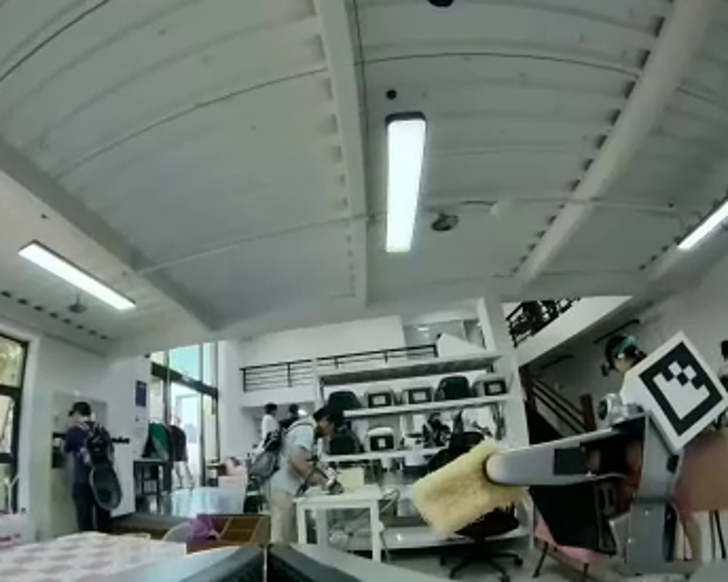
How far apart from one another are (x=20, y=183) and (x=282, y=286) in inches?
104.15

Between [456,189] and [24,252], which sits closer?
[24,252]

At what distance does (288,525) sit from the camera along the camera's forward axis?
6.023 ft

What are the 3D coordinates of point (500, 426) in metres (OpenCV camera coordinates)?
(1.590, 1.398, 3.403)

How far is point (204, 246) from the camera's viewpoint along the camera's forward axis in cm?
266.5

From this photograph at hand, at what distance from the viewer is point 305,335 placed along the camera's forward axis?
264.08 inches

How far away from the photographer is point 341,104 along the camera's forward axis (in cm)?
170.2

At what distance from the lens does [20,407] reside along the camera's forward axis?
2.157 meters

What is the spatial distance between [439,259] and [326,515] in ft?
9.243

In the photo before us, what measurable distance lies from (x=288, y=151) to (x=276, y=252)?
1.148m

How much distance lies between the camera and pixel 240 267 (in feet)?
10.132

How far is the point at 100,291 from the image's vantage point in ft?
7.115

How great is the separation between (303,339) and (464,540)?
5024 mm

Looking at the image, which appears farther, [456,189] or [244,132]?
[456,189]

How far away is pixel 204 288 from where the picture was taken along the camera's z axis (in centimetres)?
325.6

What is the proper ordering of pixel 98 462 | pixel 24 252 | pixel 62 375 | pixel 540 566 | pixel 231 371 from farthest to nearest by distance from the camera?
pixel 231 371
pixel 62 375
pixel 98 462
pixel 540 566
pixel 24 252

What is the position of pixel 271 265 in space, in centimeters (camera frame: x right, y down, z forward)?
(-89.5, -27.8, 317.1)

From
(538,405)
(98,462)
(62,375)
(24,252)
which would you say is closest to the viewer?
(24,252)

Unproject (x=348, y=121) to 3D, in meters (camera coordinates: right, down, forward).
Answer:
(-0.048, -0.932, 1.793)

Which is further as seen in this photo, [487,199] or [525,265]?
[525,265]

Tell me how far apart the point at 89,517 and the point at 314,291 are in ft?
11.519

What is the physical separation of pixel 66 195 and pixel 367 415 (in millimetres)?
3172

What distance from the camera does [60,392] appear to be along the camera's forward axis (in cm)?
234.7
